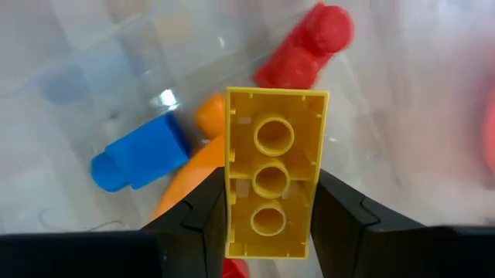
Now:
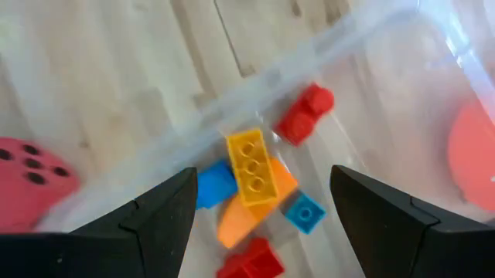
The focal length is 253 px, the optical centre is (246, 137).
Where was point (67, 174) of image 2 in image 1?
out of view
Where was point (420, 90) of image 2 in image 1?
[468, 30]
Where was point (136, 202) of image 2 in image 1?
on the gripper
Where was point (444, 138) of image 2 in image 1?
[484, 104]
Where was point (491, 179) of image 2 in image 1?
out of view
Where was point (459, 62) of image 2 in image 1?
out of view
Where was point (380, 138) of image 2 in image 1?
[400, 96]
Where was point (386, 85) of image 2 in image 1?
[422, 16]
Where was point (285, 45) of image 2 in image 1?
out of view
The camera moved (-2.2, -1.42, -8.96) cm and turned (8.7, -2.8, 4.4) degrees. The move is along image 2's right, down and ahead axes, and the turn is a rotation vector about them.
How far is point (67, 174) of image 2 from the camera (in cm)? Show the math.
Same point in image 1: out of view, so can't triangulate
Depth ~ 24.2 cm
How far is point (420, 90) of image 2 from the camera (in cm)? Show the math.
Same point in image 1: (468, 30)
Lens distortion: small
Without the rotation = (468, 30) rotated by (-8.7, 2.8, -4.4) degrees = (470, 53)
Disparity in x = 470 - 420 = 50 px
Pixels from centre = 470 - 246 = 224 px
Depth = (focal length * move right - pixels from centre * move ahead) / disparity = (253 * (-2.2) - 224 * (-8.96)) / 50 = (-556.6 - (-2007.04)) / 50 = 1450.44 / 50 = 29.0 cm
